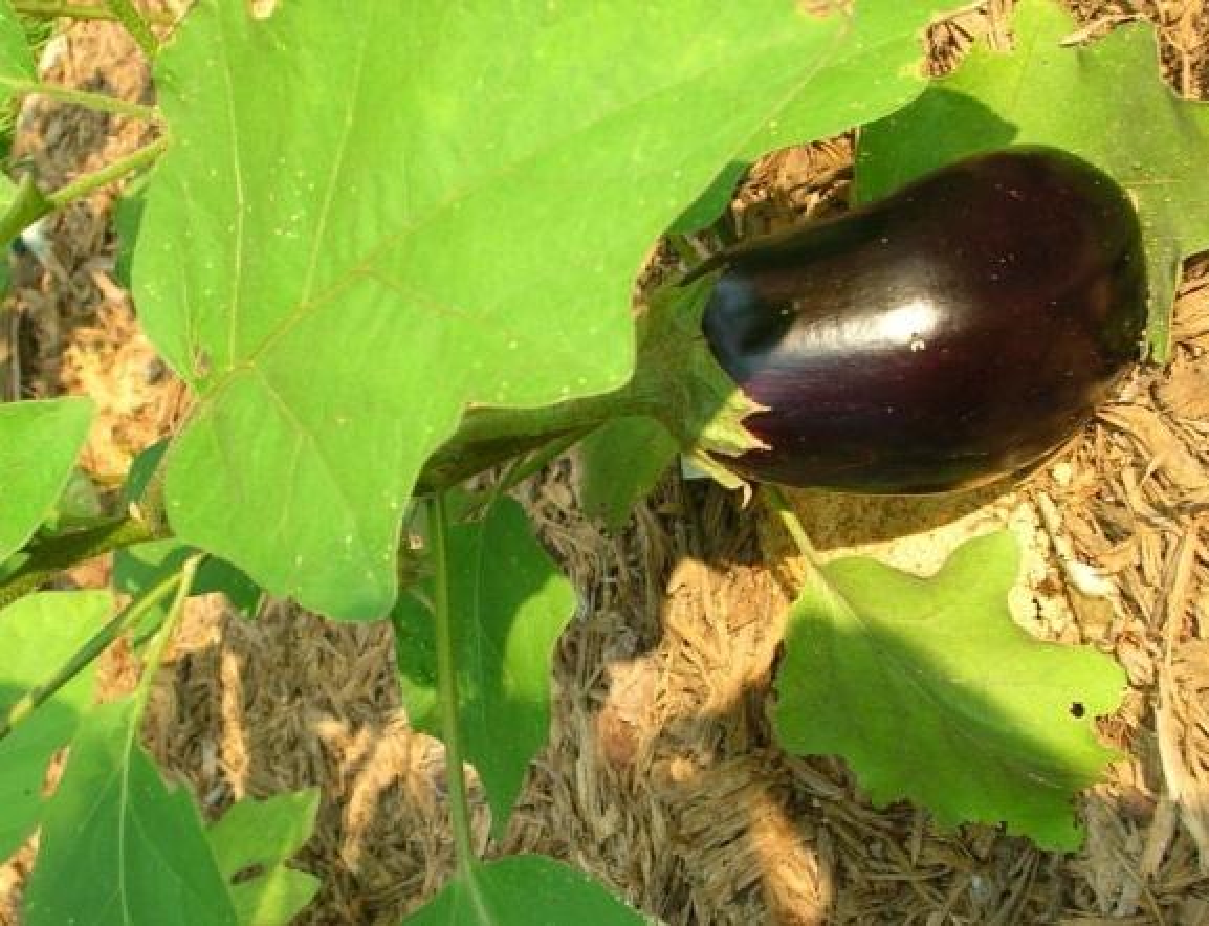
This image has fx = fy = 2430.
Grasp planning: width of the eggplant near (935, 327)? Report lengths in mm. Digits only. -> 101
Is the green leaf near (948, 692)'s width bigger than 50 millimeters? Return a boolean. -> True
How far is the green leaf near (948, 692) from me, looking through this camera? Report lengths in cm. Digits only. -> 85.7
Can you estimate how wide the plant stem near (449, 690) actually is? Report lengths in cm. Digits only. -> 0.6
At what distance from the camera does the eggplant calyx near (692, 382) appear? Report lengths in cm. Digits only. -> 80.8
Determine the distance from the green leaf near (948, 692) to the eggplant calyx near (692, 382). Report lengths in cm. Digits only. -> 15.0
